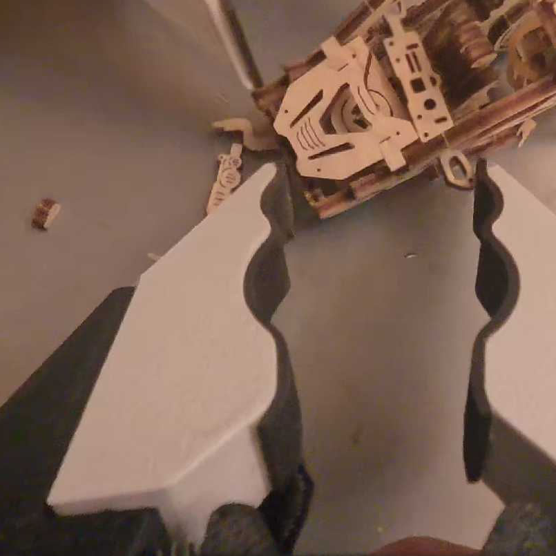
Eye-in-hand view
Between the wooden model @ [511, 30] and the spot at [231, 90], the more distant from the lens is the spot at [231, 90].
Of the two, the spot at [48, 391] and the spot at [63, 324], the farther is the spot at [63, 324].
Relative to the camera, the spot at [396, 246] sits at a depth of 155 millimeters.
